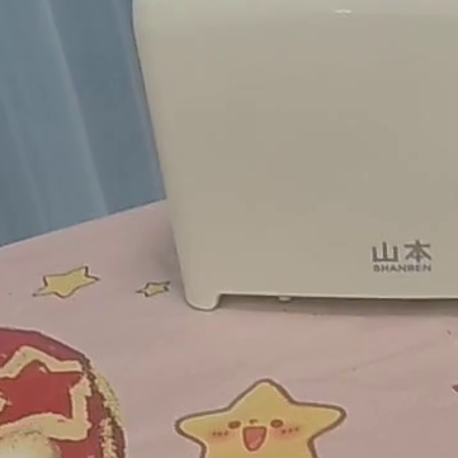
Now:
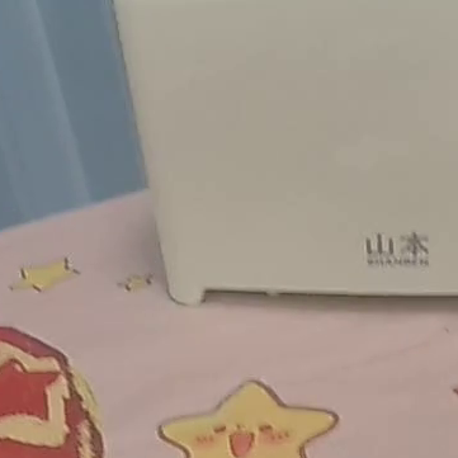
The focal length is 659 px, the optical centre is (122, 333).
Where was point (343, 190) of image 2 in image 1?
[349, 201]
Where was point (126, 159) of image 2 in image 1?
[144, 172]
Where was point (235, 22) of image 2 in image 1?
[247, 43]
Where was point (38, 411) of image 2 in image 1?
[62, 409]
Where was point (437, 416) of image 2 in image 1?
[437, 412]
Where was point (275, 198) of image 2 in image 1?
[286, 208]
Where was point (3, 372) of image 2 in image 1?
[28, 373]
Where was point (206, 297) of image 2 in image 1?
[221, 302]
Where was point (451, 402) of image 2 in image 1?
[451, 399]
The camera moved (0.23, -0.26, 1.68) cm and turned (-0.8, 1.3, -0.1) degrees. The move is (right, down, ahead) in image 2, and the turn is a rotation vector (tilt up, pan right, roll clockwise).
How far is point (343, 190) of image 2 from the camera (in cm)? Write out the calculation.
In image 1: (349, 201)
Lens distortion: too large to triangulate
Depth ~ 25.7 cm
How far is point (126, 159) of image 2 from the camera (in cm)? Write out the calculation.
In image 1: (144, 172)
Lens distortion: small
With the camera's turn undone = (144, 172) rotated by (0.8, -1.3, 0.1) degrees = (129, 162)
Parallax in x = 129 - 126 = 3 px, too small to triangulate
Depth ~ 96.6 cm
